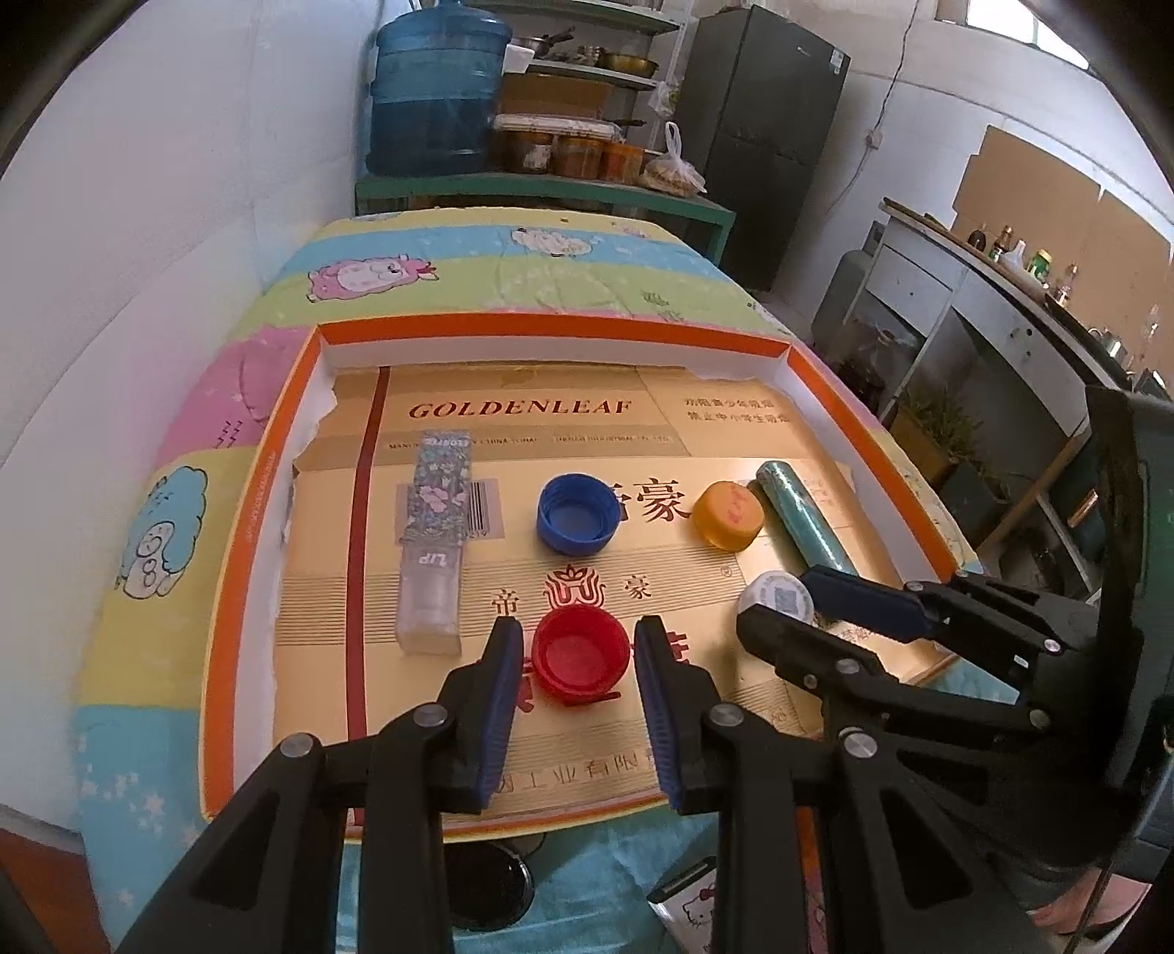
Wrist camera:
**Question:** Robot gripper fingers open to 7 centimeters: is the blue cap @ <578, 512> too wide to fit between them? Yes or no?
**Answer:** no

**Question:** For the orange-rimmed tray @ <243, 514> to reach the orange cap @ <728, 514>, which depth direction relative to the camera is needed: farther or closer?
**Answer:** farther

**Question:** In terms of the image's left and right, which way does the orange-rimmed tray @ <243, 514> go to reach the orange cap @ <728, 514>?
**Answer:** right

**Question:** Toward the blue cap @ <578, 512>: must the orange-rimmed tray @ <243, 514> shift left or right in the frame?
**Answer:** right

